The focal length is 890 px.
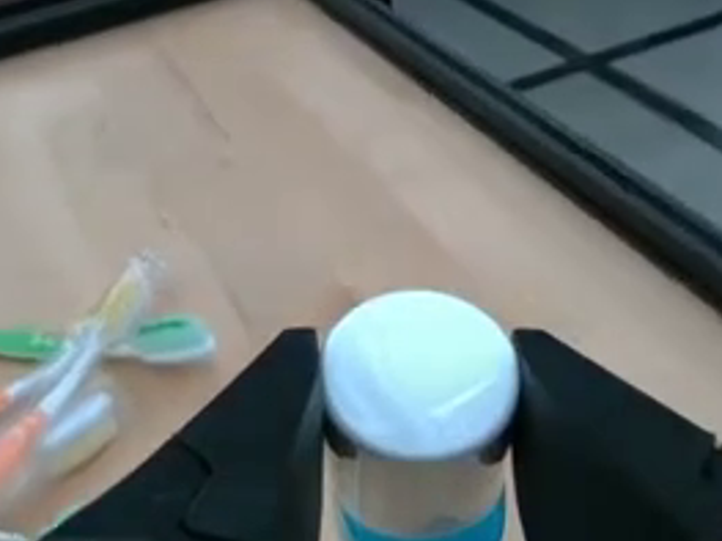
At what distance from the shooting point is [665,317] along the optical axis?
348 mm

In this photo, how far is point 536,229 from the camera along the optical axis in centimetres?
39.9

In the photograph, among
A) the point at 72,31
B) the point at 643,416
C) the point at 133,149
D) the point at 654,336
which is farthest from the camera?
the point at 72,31

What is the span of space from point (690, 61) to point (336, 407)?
7.854ft

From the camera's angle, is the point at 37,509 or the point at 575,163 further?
the point at 575,163

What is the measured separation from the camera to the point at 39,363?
357 millimetres

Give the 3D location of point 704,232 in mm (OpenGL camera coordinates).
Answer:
(136, 16, -358)

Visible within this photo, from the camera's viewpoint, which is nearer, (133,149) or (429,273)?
(429,273)

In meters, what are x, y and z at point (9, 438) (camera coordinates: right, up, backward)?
(-0.118, -0.056, -0.298)

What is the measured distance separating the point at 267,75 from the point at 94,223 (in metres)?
0.16

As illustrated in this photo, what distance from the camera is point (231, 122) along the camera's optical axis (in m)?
0.50

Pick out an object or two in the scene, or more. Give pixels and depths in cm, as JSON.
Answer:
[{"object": "white cap", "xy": [421, 374], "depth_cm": 9.7}]

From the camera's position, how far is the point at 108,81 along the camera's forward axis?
556mm

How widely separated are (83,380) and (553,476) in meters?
0.26

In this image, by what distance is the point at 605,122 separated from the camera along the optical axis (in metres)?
2.07

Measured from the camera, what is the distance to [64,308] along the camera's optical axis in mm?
385

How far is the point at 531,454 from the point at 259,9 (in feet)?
1.90

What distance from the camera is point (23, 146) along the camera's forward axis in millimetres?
502
